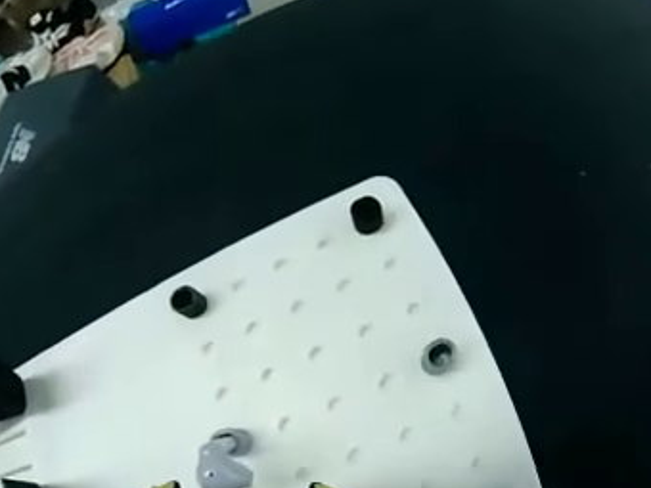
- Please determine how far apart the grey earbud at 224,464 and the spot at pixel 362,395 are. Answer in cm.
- Taking depth into account, the grey earbud at 224,464 and the spot at pixel 362,395 are 5.5 cm apart.
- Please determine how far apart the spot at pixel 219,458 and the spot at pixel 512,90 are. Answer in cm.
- Taking depth into account, the spot at pixel 219,458 and the spot at pixel 512,90 are 21.9 cm apart.
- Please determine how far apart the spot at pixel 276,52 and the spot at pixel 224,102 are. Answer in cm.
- Taking depth into account, the spot at pixel 276,52 and the spot at pixel 224,102 are 5.0 cm apart.
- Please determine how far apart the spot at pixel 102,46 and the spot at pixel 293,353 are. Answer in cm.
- Taking depth into account, the spot at pixel 102,46 and the spot at pixel 293,353 are 88.9 cm apart.
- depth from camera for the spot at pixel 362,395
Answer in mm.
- Along the camera's viewing axis, the spot at pixel 362,395 is 136 mm out.
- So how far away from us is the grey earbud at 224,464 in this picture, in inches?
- The depth of the grey earbud at 224,464 is 4.1 in.
